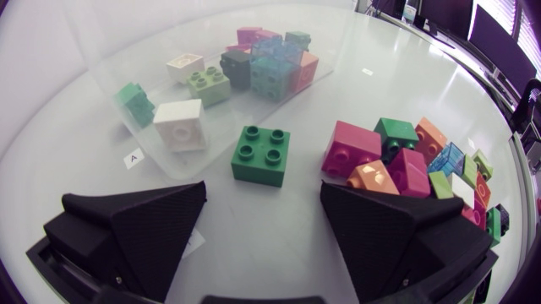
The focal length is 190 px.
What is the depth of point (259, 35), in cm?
9.4
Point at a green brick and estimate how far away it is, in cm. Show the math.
Location: (260, 154)
Edges: (254, 182), (265, 129)
Span in pixels = √((265 − 254)² + (182 − 129)²) = 54 px
True span ≈ 3.5 cm
Depth = focal length × true span / span in pixels = 190 × 3.5 / 54 = 12.3 cm
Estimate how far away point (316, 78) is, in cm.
19.5
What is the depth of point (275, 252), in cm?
9.2
